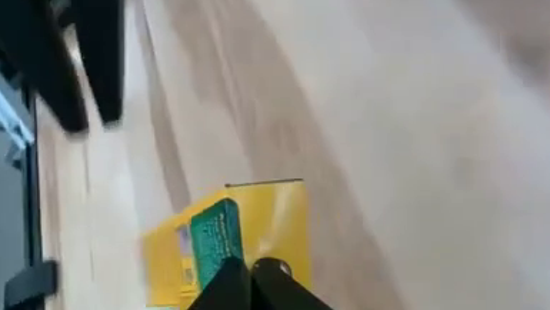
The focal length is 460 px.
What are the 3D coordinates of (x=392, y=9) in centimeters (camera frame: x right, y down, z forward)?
(6.3, -7.9, 27.5)

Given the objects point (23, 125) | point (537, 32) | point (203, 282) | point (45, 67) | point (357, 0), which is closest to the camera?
point (45, 67)

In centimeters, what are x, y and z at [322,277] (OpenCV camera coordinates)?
(2.3, 6.0, 22.9)

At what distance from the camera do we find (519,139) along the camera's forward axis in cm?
21.6

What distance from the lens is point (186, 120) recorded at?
12.54 inches

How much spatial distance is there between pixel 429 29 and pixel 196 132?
14.8 centimetres

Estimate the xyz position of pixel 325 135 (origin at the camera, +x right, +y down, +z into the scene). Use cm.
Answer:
(2.6, -1.0, 26.1)

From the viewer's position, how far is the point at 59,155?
37.7 centimetres

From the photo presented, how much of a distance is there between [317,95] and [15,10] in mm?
202

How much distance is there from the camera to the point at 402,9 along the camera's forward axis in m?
0.272

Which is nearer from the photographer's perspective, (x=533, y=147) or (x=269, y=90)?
(x=533, y=147)

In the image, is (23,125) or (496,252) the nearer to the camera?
(496,252)

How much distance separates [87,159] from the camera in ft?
1.164

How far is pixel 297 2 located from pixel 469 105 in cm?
13.3

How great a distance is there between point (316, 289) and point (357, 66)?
124 mm

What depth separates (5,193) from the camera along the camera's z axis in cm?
193.6

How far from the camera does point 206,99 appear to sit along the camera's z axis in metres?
0.317

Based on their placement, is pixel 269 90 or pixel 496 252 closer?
pixel 496 252

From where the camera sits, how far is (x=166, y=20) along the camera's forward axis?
37.6cm

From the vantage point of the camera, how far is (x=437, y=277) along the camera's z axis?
0.206 meters

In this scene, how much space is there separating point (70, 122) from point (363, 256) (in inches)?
6.44

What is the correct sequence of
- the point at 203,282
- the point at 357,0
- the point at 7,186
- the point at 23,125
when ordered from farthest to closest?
the point at 7,186 > the point at 23,125 > the point at 357,0 > the point at 203,282

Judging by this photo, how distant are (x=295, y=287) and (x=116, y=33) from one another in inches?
2.45
